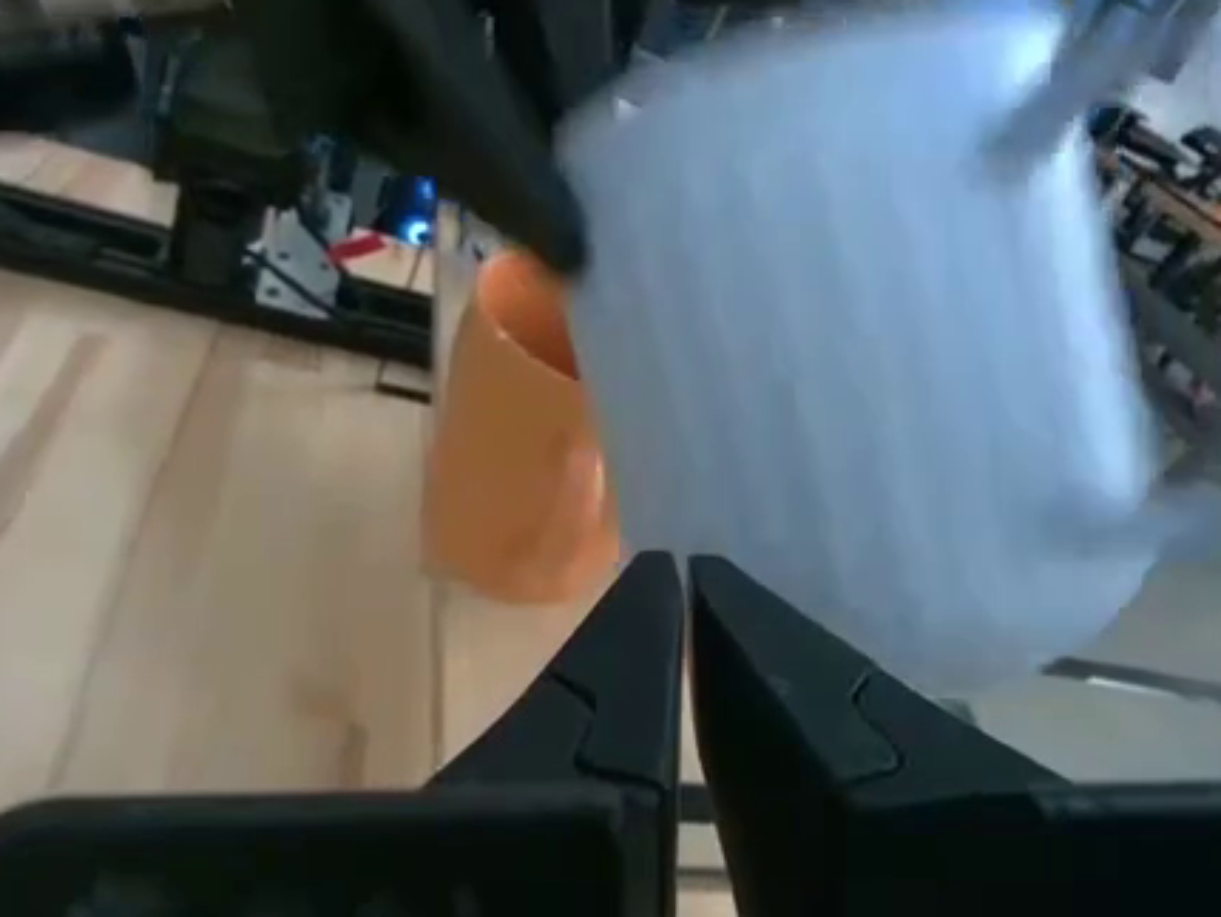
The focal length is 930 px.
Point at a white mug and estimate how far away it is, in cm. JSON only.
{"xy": [850, 319], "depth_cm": 11.6}
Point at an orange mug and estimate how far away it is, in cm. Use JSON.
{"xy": [521, 526], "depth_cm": 29.6}
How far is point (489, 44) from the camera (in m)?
0.145
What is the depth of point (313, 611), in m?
0.463
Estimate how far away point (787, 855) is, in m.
0.072
